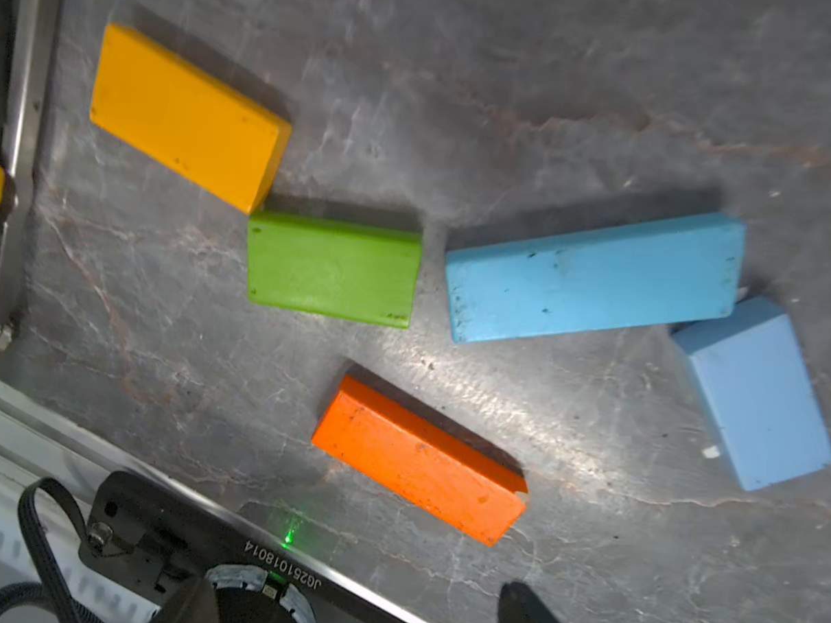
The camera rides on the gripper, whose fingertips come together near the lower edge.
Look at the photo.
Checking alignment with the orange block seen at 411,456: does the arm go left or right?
From what I can see, right.
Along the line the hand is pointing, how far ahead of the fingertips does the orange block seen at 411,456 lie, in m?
Approximately 0.086m.
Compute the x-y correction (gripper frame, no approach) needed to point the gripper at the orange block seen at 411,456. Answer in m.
It's 0.025m to the right and 0.033m down.
